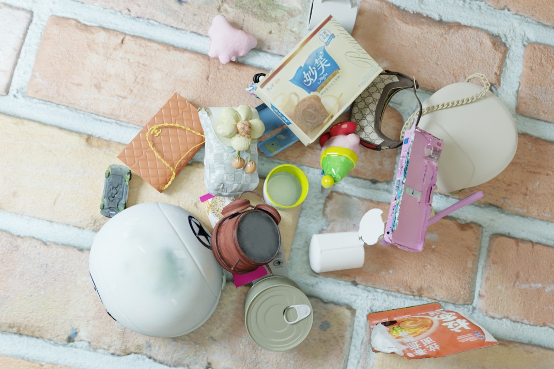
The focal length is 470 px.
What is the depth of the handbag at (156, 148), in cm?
93.7
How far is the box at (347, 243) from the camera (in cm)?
92.2
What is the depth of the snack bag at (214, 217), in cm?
94.0
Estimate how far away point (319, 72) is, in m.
0.894
